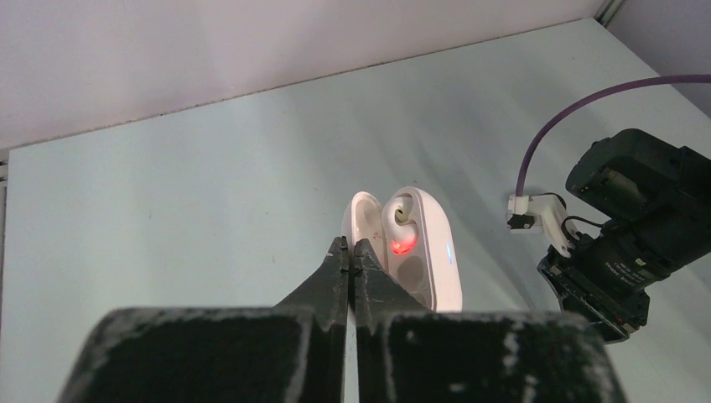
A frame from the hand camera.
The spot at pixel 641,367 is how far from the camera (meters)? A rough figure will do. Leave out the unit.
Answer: 0.42
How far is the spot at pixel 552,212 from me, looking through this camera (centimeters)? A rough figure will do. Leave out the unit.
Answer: 37
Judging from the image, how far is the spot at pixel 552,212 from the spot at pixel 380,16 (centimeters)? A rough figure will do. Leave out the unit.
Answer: 41
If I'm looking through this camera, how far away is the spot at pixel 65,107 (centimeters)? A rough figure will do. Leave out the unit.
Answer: 50
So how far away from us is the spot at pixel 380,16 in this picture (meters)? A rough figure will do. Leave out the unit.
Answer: 0.58
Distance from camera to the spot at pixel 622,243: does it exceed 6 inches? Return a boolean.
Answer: True
